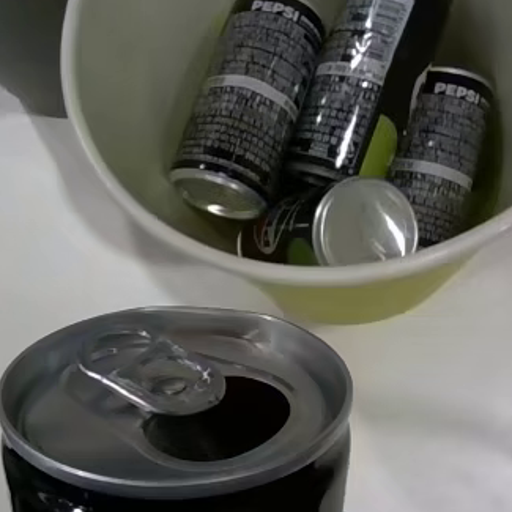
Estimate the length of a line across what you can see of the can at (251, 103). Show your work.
Real size ≈ 4.7 cm
Edge pixels: (203, 85), (295, 120)
Size in pixels = √((295 − 203)² + (120 − 85)²) = 98 px
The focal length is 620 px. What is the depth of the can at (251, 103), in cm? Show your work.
Depth = focal length × real size ÷ size in pixels = 620 × 4.7 ÷ 98 = 29.7 cm
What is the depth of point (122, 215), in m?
0.474
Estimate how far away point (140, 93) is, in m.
0.295
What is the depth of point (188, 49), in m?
0.318
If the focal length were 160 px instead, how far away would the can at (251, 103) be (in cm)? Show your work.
Depth = focal length × real size ÷ size in pixels = 160 × 4.7 ÷ 98 = 7.7 cm
